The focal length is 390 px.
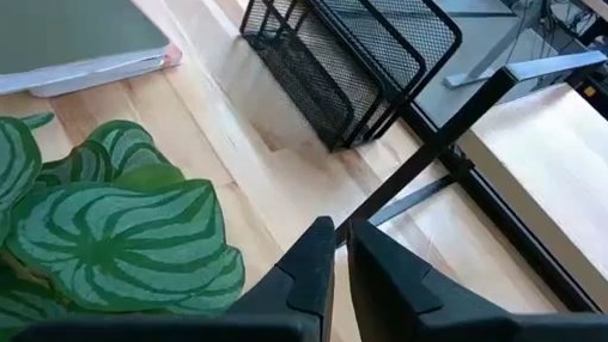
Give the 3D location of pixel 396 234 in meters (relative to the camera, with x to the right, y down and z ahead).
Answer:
(0.082, 0.057, 0.344)

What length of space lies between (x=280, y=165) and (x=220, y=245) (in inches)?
8.43

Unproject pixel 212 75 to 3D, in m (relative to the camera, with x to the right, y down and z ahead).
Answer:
(-0.086, -0.089, 0.366)

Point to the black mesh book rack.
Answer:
(351,46)

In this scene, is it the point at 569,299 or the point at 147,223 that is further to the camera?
the point at 569,299

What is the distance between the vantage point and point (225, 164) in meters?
0.31

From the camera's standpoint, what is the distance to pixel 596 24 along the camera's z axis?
2.25m

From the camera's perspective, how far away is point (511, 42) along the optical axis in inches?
107.19

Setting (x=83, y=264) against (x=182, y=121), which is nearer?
(x=83, y=264)

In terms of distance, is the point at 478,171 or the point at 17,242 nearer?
the point at 17,242

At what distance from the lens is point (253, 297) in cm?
6.4

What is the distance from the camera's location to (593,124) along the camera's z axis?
0.29 metres

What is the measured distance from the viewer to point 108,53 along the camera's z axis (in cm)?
27.1

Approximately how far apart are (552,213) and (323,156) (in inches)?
8.22

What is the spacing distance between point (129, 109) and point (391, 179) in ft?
0.67

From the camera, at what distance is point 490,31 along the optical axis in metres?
3.35

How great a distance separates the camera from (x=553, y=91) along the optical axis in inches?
11.81

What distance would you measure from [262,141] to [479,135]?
19.1 centimetres
